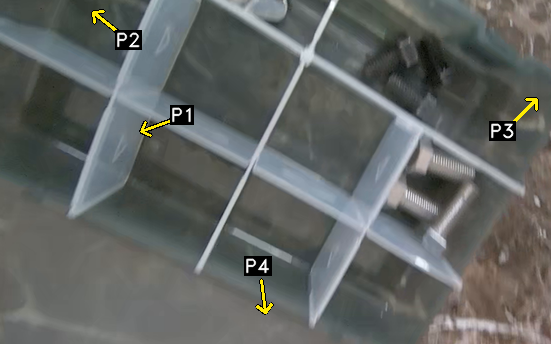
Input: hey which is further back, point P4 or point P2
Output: In terms of distance to the camera, between point P4 and point P2 the larger belongs to point P4.
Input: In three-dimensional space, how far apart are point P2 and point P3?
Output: Straight-line distance, point P2 to point P3: 28.7 cm.
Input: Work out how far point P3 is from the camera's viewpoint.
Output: The camera sees point P3 at a depth of 19.2 cm.
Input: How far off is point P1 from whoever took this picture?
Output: The z-distance from the camera to point P1 is 23.4 cm.
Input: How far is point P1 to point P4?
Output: The vector from point P1 to point P4 has a length of 15.3 cm.
